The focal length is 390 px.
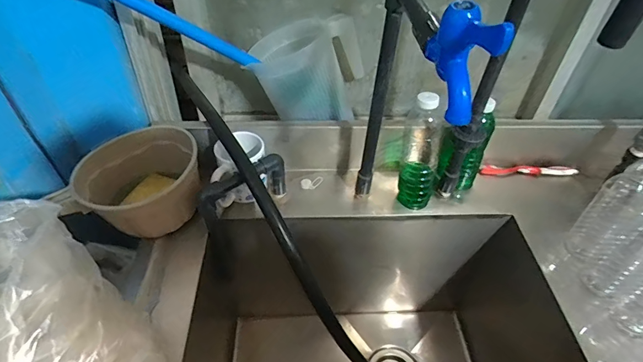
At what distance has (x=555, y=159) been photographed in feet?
2.424

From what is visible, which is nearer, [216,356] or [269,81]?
[269,81]

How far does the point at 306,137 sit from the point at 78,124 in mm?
383

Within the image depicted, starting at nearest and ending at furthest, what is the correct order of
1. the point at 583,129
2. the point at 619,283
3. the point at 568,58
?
the point at 619,283
the point at 583,129
the point at 568,58

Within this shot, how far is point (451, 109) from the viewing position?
0.310 m

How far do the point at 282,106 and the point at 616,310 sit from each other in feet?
1.956

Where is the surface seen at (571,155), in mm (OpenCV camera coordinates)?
(470, -47, 726)

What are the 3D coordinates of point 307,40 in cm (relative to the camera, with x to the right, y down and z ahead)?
(-2.5, -24.9, 68.3)

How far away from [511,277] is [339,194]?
41.9 cm

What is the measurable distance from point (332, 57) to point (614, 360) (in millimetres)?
587

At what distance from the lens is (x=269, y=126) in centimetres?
66.0

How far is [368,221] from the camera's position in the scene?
0.666 metres

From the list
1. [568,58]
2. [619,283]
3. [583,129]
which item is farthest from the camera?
[568,58]

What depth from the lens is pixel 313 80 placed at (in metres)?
0.649

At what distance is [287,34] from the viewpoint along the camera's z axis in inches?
27.18

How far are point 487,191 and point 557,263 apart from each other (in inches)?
6.33

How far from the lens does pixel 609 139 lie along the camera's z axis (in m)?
0.693

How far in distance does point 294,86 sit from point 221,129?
141mm

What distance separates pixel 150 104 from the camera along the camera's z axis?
26.47 inches

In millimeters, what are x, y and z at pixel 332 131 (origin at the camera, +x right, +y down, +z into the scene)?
(20, -87, 669)

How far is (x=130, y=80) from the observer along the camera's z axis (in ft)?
2.083

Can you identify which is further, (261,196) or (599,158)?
(599,158)
